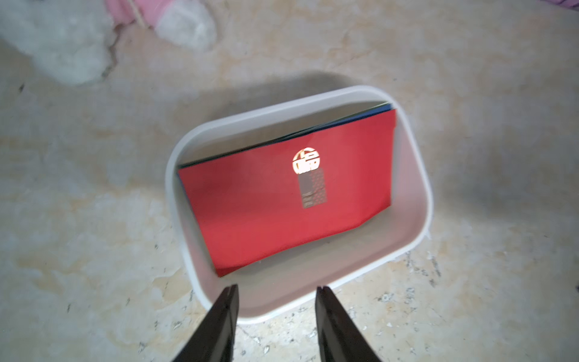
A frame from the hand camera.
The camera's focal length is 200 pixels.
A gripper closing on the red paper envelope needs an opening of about 10.6 cm.
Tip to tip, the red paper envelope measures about 20.7 cm.
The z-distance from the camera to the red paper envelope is 19.1 cm.
